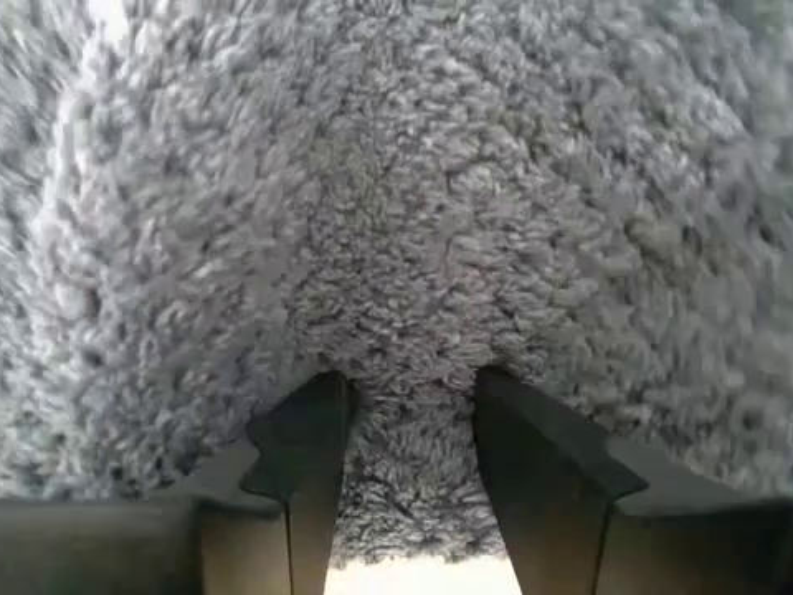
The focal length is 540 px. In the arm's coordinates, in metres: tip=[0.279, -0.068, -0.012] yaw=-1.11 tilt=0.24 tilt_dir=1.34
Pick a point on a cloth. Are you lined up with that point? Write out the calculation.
Cloth: at (189, 200)
Where the gripper would land: (414, 396)
Gap right in the picture ≈ -0.042 m
Gap up in the picture ≈ 0.040 m
Picture right, in the arm's axes = (cos(yaw), sin(yaw)) = (cos(-1.11), sin(-1.11)) = (0.445, -0.896)
Picture up, in the arm's axes = (-sin(yaw), cos(yaw)) = (0.896, 0.445)
Move = gap right × picture right + gap up × picture up = -0.042 × (0.445, -0.896) + 0.040 × (0.896, 0.445) = (0.017, 0.055) m
Goal = tip + move = (0.279, -0.068) + (0.017, 0.055) = (0.296, -0.013) m
Distance to move = √(0.017² + 0.055²) = 0.058 m
Lined up (within 0.02 m)? 0.058 ≥ 0.02, so no
